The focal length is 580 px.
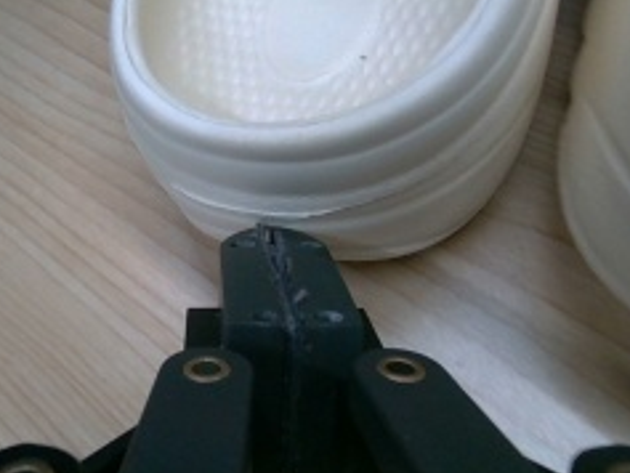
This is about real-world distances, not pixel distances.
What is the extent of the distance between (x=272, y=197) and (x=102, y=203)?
0.238ft

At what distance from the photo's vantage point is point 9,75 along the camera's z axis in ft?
0.578

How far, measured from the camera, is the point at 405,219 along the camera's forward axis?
0.322 feet

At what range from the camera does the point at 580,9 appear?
6.24 inches

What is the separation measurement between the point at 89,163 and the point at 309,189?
3.51 inches

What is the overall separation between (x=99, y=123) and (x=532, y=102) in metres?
0.115

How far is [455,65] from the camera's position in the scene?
3.37 inches

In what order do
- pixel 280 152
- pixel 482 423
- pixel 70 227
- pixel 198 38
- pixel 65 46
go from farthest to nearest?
1. pixel 65 46
2. pixel 70 227
3. pixel 198 38
4. pixel 280 152
5. pixel 482 423

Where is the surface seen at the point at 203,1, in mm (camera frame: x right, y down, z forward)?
(-23, -49, 119)

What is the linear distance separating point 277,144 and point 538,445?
7.4 cm

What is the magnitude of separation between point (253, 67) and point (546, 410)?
85 millimetres

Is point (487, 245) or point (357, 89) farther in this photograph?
point (487, 245)

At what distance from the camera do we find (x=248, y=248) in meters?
0.096

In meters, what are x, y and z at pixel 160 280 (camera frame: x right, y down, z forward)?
(-0.038, 0.011, 0.137)

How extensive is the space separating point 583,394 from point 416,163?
60mm

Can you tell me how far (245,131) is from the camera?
8.9 centimetres

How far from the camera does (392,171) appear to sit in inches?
3.54

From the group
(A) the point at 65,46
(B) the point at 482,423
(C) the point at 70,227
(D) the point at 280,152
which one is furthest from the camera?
(A) the point at 65,46

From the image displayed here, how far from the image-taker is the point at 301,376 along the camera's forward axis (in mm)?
78

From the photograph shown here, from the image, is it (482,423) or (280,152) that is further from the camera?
(280,152)

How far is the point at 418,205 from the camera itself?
97mm

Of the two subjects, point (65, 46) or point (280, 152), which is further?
point (65, 46)

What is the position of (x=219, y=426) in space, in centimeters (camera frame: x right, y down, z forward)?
(-1.0, 2.0, 6.1)
